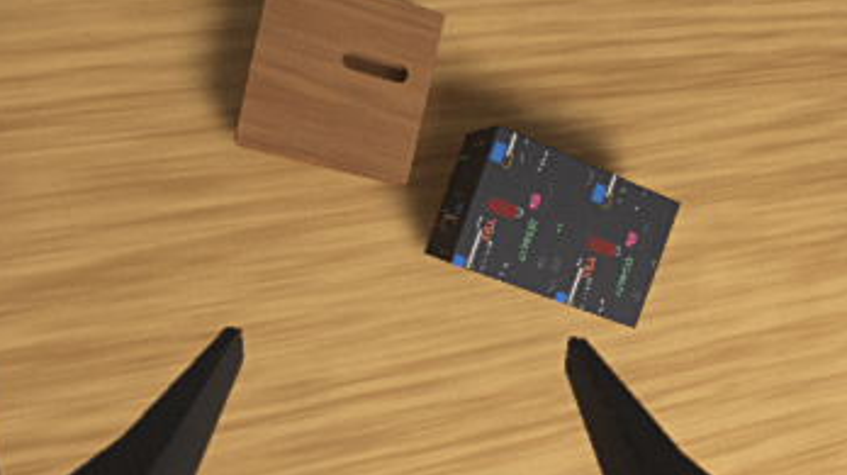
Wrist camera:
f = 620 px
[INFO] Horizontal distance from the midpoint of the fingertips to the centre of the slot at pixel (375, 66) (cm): 8.7
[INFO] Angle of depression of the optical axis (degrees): 74
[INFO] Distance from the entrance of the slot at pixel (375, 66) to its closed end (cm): 0.9
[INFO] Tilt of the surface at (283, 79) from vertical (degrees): 90
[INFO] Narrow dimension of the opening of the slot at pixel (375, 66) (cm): 0.8
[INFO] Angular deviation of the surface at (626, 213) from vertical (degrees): 90
